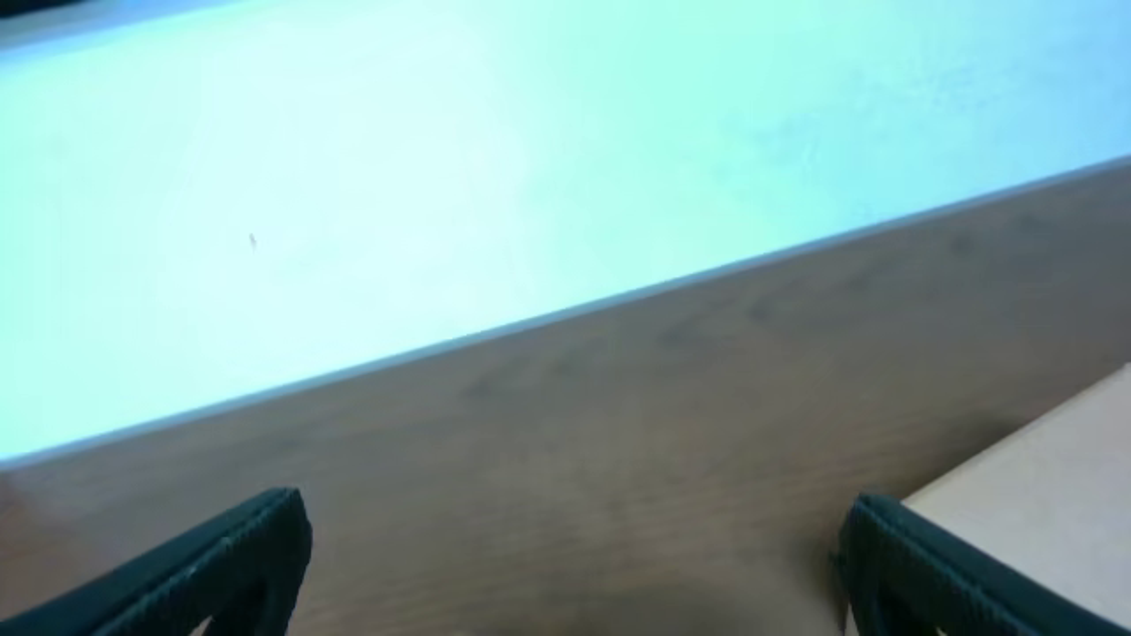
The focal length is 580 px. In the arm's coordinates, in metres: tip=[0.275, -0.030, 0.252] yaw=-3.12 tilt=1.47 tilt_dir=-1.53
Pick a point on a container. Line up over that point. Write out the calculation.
Container: pixel (1064, 481)
Going straight down, the gripper lands: below the picture
Offset right in the picture ≈ 0.202 m
Offset up in the picture ≈ 0.118 m
Picture right, in the arm's axes = (cos(yaw), sin(yaw)) = (cos(-3.12), sin(-3.12)) = (-1.000, -0.022)
Picture up, in the arm's axes = (-sin(yaw), cos(yaw)) = (0.022, -1.000)
Move = offset right × picture right + offset up × picture up = 0.202 × (-1.000, -0.022) + 0.118 × (0.022, -1.000) = (-0.199, -0.122) m
Target = tip + move = (0.275, -0.030) + (-0.199, -0.122) = (0.076, -0.152) m
Distance to move = √((-0.199)² + (-0.122)²) = 0.233 m
Lined up to begin with (within 0.02 m)? 0.233 ≥ 0.02, so no
